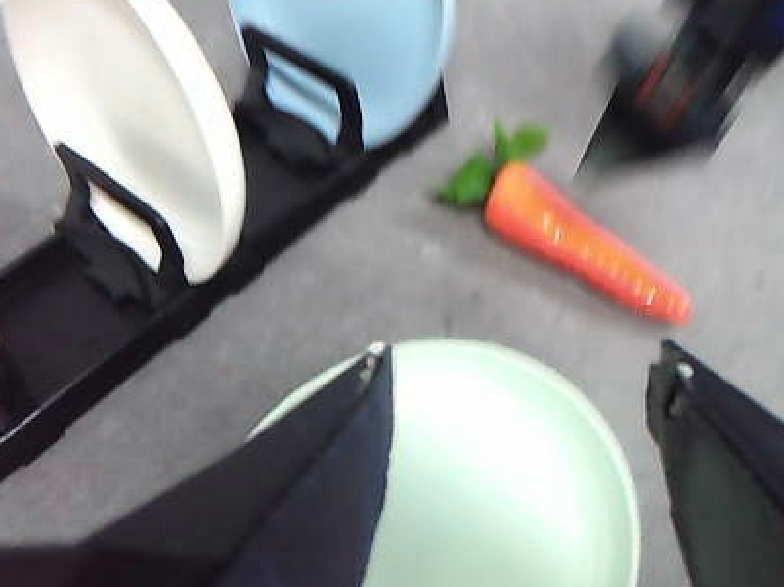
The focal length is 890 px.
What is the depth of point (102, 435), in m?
0.478
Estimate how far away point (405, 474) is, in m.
0.444
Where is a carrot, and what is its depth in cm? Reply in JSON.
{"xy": [530, 212], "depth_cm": 53.0}
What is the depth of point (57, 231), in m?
0.551
